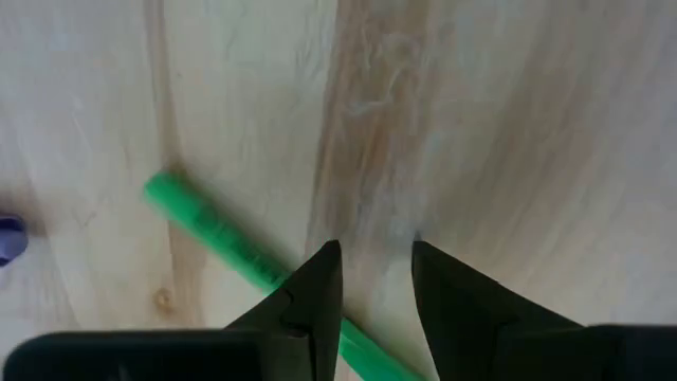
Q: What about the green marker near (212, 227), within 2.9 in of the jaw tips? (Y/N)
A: Y
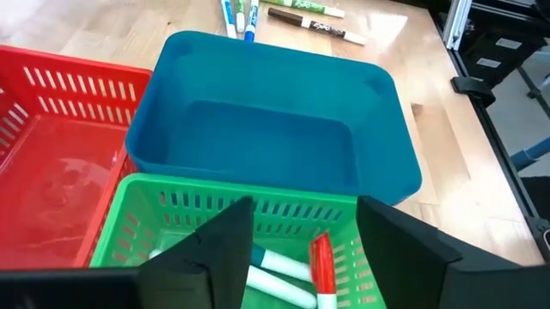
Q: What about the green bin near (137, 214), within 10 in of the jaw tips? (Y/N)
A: Y
